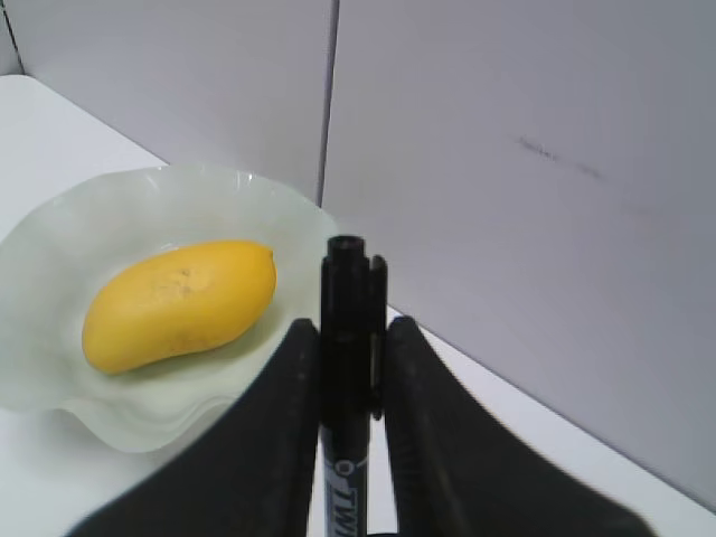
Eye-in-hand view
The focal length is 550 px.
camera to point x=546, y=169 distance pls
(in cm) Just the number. 26.1
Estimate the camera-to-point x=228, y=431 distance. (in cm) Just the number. 7.8
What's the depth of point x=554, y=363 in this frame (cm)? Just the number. 31.4
